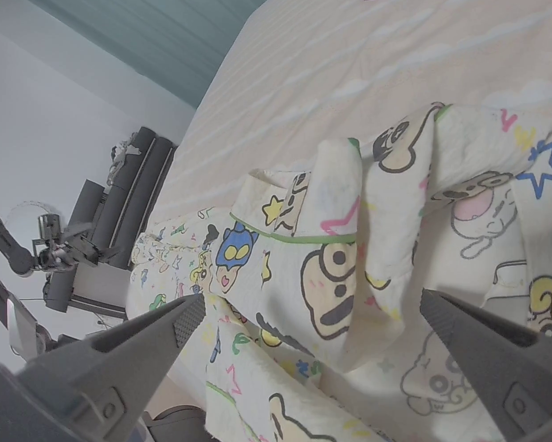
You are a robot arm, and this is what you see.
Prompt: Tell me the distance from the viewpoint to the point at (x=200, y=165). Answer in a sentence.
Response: It's roughly 1.4 feet from the lens.

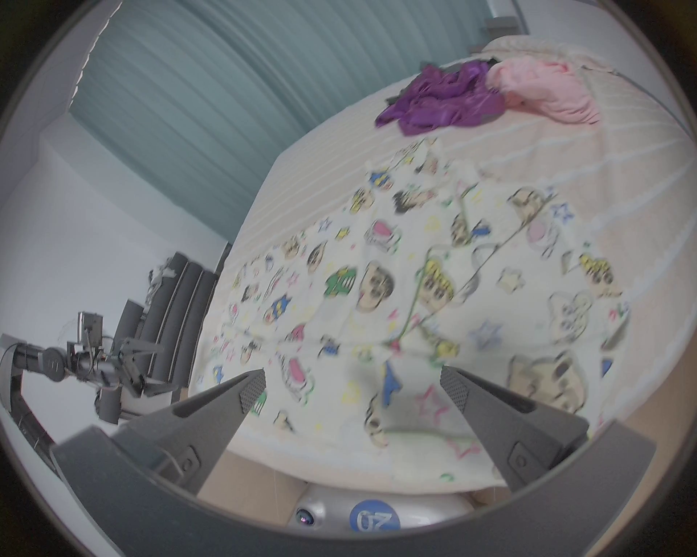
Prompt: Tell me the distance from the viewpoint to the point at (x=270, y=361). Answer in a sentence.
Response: It's roughly 0.7 feet from the lens.

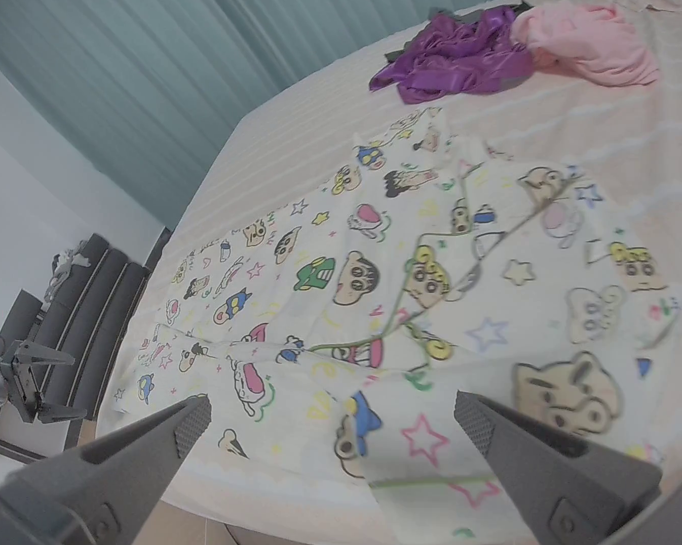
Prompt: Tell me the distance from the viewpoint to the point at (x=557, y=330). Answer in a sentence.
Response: It's roughly 0.4 feet from the lens.

